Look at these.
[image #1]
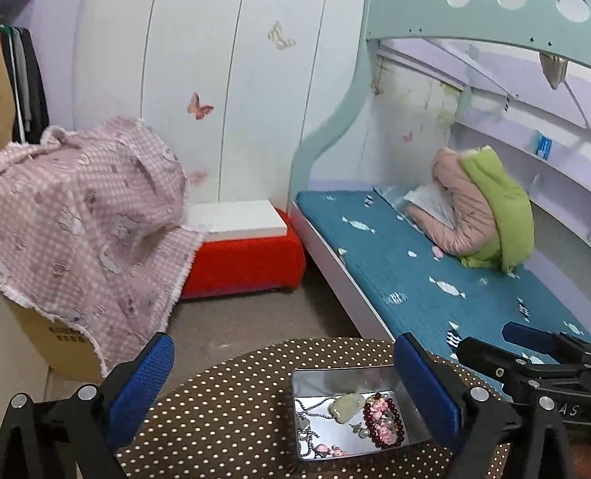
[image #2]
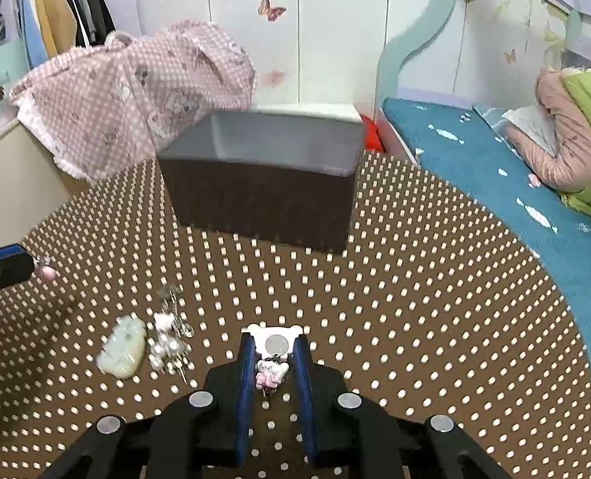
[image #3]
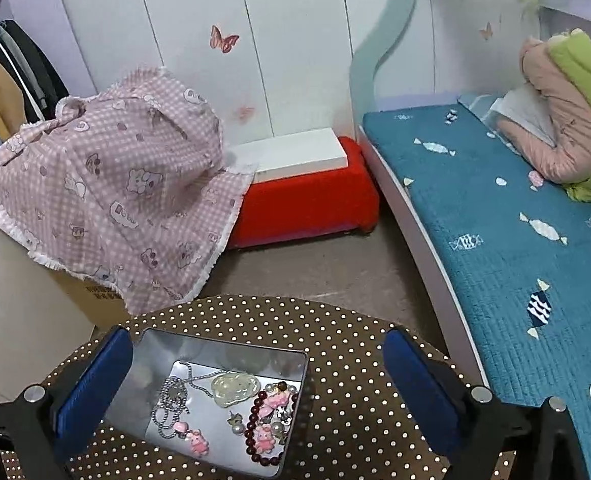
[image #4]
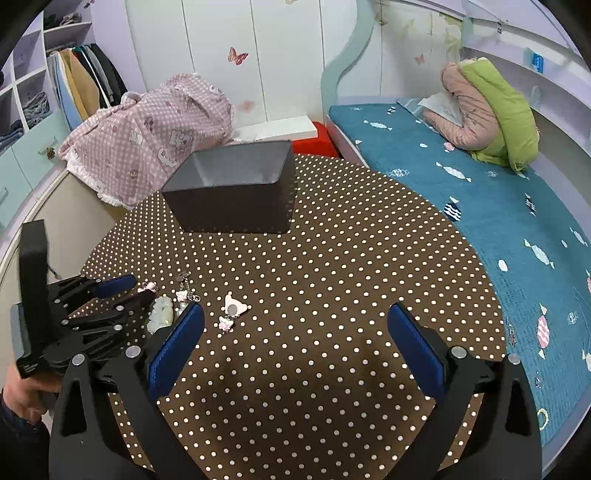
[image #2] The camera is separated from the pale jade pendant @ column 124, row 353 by 0.152 metres.
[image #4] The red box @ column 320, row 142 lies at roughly 1.175 metres from the camera.
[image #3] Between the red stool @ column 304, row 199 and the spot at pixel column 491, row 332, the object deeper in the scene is the red stool @ column 304, row 199.
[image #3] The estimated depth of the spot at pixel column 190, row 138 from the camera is 1.002 metres.
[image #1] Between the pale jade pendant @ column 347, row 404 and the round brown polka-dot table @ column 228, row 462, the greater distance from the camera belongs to the pale jade pendant.
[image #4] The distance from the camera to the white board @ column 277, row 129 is 1.233 metres.
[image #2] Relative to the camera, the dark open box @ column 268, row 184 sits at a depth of 0.192 metres.
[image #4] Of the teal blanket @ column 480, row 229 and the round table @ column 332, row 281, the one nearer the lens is the round table.
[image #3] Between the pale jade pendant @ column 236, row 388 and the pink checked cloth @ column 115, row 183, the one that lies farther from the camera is the pink checked cloth.
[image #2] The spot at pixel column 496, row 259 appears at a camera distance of 0.214 metres.
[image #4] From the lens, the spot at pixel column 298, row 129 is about 1.189 metres away.
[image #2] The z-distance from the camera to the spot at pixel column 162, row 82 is 0.722 metres.
